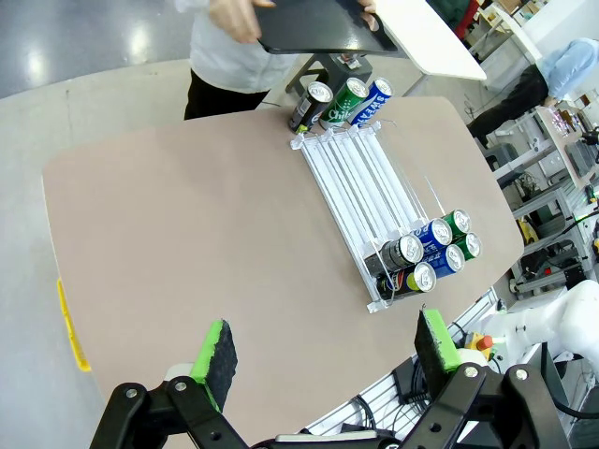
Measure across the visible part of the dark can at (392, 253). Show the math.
Physical span ~ 5.3 cm
Edges: (388, 241), (399, 269)
Apparent span = sqrt((399 - 388)**2 + (269 - 241)**2) = 30 px
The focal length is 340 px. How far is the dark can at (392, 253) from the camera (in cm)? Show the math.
Distance = focal length * physical span / apparent span = 340 * 5.3 / 30 = 60.1 cm
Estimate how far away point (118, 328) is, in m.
0.444
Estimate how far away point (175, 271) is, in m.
0.509
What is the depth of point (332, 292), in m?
0.610
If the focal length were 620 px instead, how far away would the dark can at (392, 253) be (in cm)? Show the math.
Distance = focal length * physical span / apparent span = 620 * 5.3 / 30 = 109.5 cm
